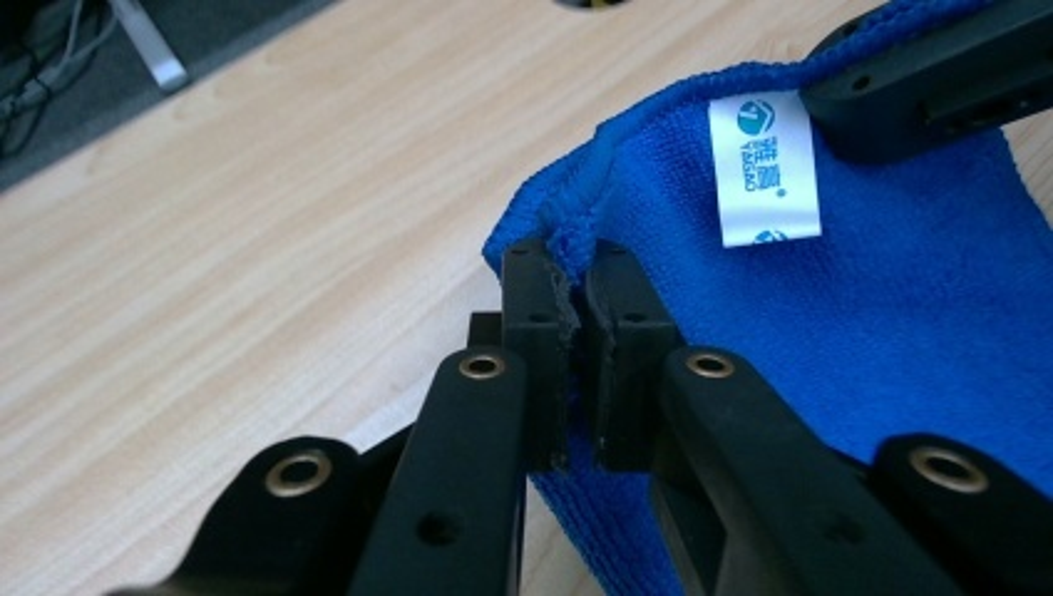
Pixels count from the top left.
What is the depth value of the white care label?
[1] 91 centimetres
[2] 11 centimetres
[3] 45 centimetres
[4] 22 centimetres
2

For this image, determine the depth of the blue cloth.
[1] 6 centimetres
[2] 63 centimetres
[3] 13 centimetres
[4] 29 centimetres
3

How much does the white care label measure along its longest side?
[1] 12 centimetres
[2] 3 centimetres
[3] 6 centimetres
2

